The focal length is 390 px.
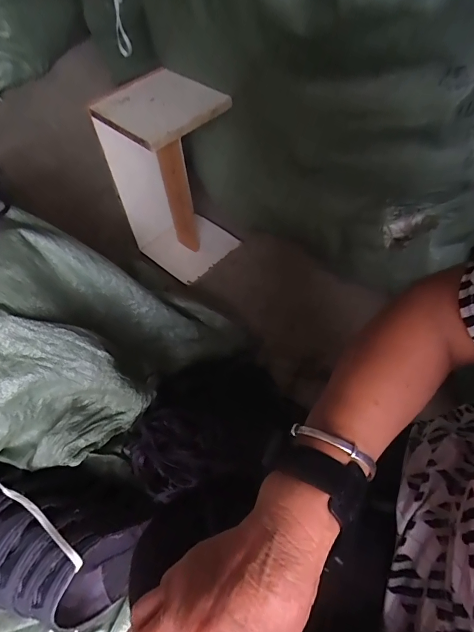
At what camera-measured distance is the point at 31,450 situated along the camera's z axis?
683 mm

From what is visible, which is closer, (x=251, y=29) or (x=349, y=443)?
(x=349, y=443)

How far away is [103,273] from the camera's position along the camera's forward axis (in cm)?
74.7

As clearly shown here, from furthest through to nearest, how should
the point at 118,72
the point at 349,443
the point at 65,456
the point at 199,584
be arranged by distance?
the point at 118,72
the point at 65,456
the point at 349,443
the point at 199,584

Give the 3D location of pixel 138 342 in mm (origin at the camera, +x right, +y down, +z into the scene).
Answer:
(-215, 57, 846)

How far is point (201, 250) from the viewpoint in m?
1.07

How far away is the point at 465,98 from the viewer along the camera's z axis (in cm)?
63.3

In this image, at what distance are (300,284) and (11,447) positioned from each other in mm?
706

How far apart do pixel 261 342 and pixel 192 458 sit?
0.31 meters

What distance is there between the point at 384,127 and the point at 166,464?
2.191 feet

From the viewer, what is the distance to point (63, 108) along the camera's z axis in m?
1.38

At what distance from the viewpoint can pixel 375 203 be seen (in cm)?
83.0

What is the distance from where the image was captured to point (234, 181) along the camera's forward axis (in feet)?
3.37

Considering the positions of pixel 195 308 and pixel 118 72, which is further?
pixel 118 72

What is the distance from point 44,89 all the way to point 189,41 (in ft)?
3.81

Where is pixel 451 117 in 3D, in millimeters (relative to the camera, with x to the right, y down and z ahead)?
(371, -343, 671)

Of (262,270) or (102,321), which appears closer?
(102,321)

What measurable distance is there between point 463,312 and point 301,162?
67.8 centimetres

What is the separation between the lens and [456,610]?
0.806ft

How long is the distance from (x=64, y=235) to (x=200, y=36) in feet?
1.48

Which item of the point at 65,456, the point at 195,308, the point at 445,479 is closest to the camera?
the point at 445,479

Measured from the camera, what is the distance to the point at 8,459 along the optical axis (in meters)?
0.67

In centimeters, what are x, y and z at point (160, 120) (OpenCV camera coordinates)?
(-13.4, -34.4, 68.2)
